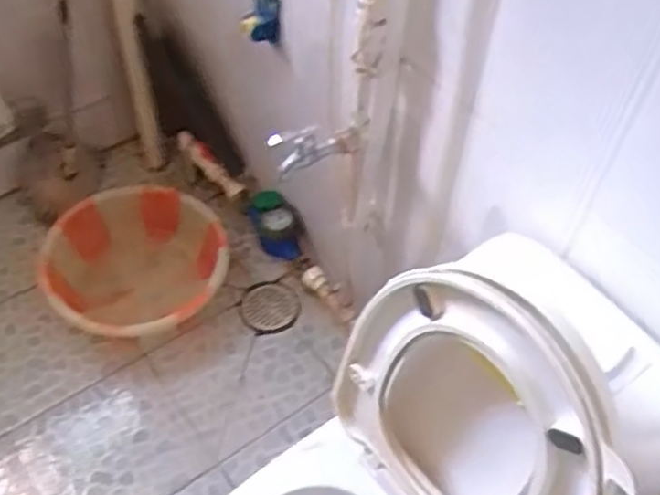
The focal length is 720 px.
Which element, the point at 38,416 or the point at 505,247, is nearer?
the point at 505,247

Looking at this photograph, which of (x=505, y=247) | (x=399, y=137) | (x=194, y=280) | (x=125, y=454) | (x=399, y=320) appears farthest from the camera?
(x=194, y=280)

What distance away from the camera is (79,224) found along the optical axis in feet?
5.34

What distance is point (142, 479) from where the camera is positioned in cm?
140.5

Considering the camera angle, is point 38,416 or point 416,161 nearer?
point 416,161

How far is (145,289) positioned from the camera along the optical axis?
5.322 ft

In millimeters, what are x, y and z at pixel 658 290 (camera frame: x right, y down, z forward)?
(383, 51, 832)

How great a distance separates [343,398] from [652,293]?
41.7 centimetres

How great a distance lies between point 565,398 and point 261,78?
3.489 ft

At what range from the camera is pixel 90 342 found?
5.124 feet

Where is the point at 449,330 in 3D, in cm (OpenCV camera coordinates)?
(12.6, 8.7, 75.6)

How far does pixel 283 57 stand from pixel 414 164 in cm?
42.8

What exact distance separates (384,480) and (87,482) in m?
0.72

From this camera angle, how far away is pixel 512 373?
71.3 cm

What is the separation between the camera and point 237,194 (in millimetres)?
1642

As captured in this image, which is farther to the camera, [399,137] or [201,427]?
[201,427]

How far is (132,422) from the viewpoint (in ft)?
4.82

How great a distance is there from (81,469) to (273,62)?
0.90m

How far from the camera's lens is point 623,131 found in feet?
2.46

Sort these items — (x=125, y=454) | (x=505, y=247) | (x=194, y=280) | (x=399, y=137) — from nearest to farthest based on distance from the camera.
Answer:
(x=505, y=247) < (x=399, y=137) < (x=125, y=454) < (x=194, y=280)

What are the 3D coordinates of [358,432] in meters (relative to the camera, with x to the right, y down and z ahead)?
(0.040, 0.256, 0.992)

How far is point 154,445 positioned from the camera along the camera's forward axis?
1.44 meters

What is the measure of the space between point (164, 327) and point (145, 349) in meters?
0.08
